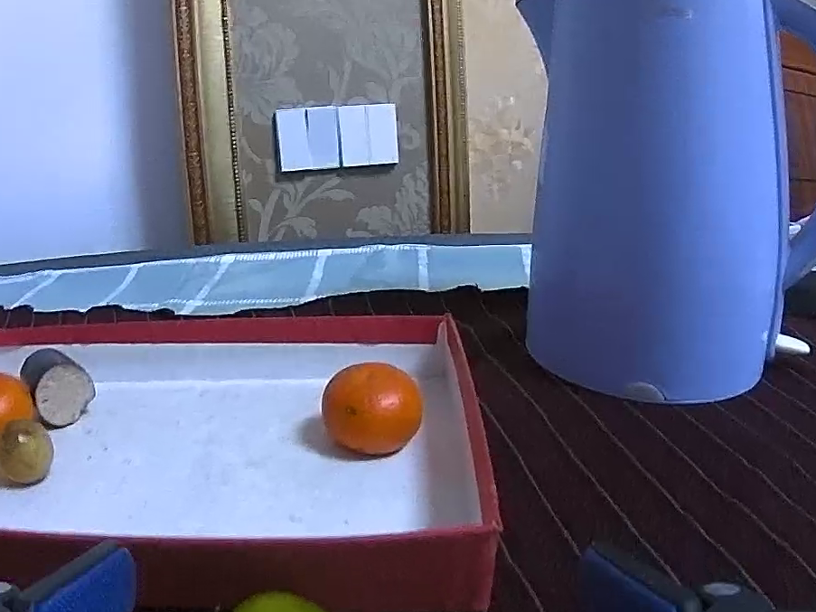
To approach the tall blue kettle from the side facing the orange at x=370, y=403, do I come in from the left or right, in the camera view? Left
Which vertical rule-of-thirds line is the tall blue kettle nearer to: left or right? Right
